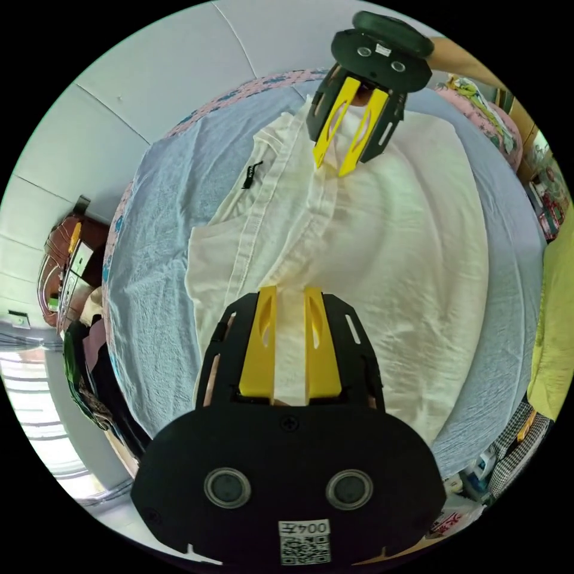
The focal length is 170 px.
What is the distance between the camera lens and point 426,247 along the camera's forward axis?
0.211m

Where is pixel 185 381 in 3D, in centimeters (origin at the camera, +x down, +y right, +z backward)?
(18.3, -21.0, -27.7)

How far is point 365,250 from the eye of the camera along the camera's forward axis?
0.225m

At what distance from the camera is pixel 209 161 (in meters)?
0.341

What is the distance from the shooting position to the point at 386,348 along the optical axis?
202 mm

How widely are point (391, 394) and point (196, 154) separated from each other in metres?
0.722

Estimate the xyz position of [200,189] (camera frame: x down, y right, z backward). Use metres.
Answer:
(-0.245, -0.213, -0.330)

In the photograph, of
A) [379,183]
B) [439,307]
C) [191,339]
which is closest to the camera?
[439,307]

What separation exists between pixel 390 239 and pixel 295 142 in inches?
10.95

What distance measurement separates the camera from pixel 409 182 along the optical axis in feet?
0.735

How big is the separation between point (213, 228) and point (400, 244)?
0.319m

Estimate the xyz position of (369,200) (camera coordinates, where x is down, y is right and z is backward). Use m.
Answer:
(-0.149, 0.132, -0.232)

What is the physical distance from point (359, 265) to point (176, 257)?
35.2cm

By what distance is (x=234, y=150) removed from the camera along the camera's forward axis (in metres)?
0.327

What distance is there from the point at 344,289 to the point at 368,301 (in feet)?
0.127

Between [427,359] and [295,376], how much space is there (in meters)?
0.203

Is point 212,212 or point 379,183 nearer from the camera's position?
point 379,183

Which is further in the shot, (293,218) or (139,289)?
(139,289)

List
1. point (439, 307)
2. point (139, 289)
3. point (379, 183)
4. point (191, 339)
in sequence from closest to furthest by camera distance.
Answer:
point (439, 307) → point (379, 183) → point (191, 339) → point (139, 289)

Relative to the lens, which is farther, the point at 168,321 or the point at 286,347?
the point at 168,321

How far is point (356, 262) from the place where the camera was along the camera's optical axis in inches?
8.89

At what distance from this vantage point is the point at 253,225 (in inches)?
10.56

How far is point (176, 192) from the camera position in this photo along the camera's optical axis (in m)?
0.351
